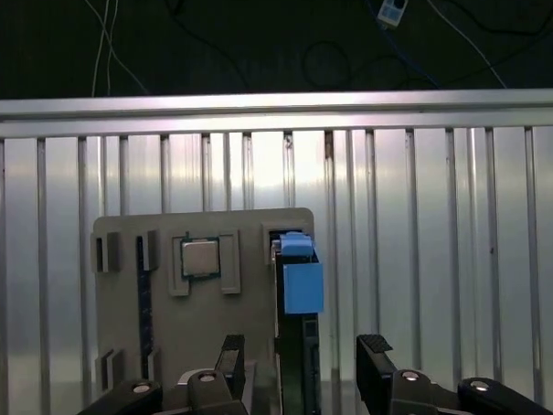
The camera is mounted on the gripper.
- Give an estimate of the distance between the point at <344, 292> and the point at <363, 105>. In centimeters, please.
- 18.4 centimeters
- Give an estimate of the distance between the point at <358, 241> and the point at <534, 19>. In centimeters, please.
- 136.6 centimeters
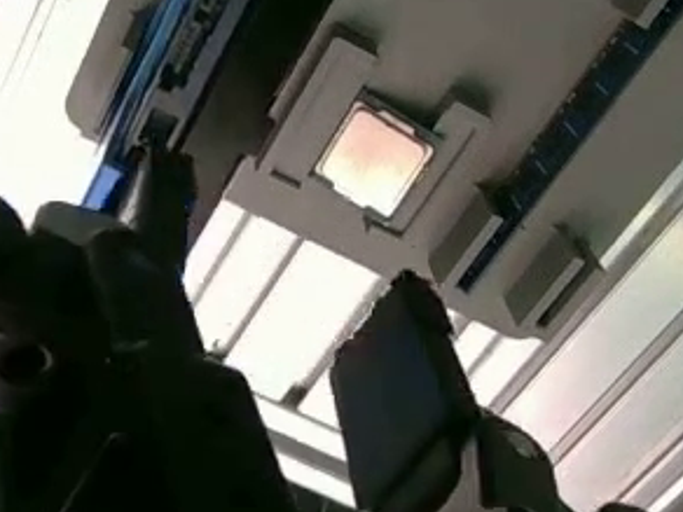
- Give an estimate of the distance between the point at <417, 122> and the point at <330, 340>. In centimeters, please.
- 10.3 centimeters
- Give an estimate of the distance between the point at <447, 1> and the point at <108, 393>. In centimeters, please.
- 25.7 centimeters
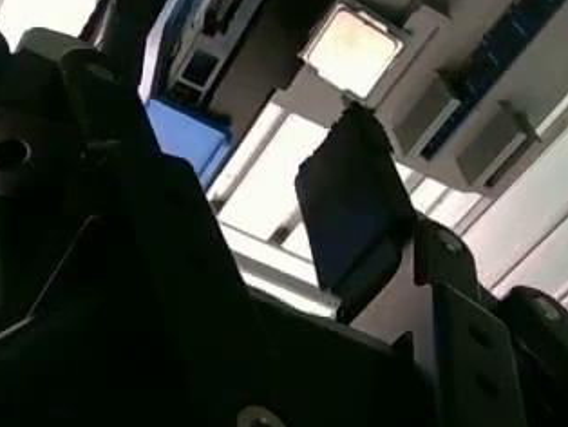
- Give an estimate of the distance between the point at <469, 350> and the point at <442, 272>. In centimeters, please.
- 2.3 centimeters
- Give an estimate of the distance between the point at <185, 145> and the point at <221, 250>. In centimeters, please.
- 8.1 centimeters
